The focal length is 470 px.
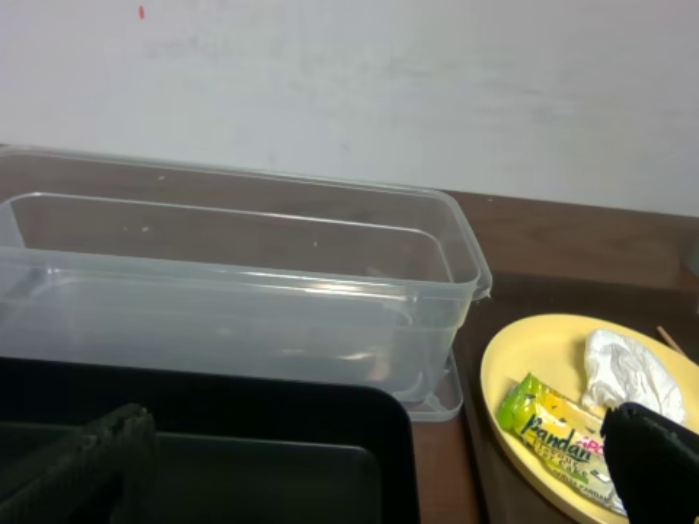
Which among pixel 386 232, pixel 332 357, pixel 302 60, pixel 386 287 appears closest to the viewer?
pixel 386 287

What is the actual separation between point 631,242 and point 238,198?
18.13 inches

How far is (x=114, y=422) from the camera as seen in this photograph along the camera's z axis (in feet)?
0.29

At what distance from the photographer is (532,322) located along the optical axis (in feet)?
1.23

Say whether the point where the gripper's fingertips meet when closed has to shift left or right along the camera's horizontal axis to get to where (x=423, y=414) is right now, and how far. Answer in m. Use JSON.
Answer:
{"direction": "right", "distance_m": 0.041}

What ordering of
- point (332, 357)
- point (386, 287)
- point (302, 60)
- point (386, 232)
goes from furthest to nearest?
point (302, 60) → point (386, 232) → point (332, 357) → point (386, 287)

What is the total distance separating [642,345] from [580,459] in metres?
0.12

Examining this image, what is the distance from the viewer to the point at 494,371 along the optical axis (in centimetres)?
32.9

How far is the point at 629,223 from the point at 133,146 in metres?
0.62

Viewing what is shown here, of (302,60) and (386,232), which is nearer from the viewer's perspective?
(386,232)

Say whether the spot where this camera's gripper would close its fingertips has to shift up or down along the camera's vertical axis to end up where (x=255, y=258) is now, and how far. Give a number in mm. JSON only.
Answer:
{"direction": "up", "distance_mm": 37}

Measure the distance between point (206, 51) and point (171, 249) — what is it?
0.27m

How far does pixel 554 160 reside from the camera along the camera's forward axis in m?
0.59

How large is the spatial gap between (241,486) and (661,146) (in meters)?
0.62

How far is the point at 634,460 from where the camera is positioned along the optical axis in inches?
3.13

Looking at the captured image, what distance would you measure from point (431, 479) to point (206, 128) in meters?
0.47

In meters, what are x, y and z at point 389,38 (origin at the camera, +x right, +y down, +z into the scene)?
(0.045, -0.246, 0.516)

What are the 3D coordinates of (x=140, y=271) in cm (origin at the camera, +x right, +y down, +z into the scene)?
(-10.2, 0.5, 23.8)

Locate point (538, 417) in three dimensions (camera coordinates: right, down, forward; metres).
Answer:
(0.115, 0.095, 0.281)

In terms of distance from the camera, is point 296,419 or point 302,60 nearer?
point 296,419

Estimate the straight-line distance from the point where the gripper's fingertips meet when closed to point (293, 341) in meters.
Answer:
0.17

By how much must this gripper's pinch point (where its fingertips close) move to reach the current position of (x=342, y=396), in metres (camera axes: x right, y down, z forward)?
(-0.009, 0.039, 0.162)

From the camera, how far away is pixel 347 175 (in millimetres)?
598

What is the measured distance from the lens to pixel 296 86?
54.3 centimetres

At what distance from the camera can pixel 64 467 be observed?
75 millimetres

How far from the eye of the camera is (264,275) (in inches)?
9.47

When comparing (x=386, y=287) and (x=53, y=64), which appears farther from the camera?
(x=53, y=64)
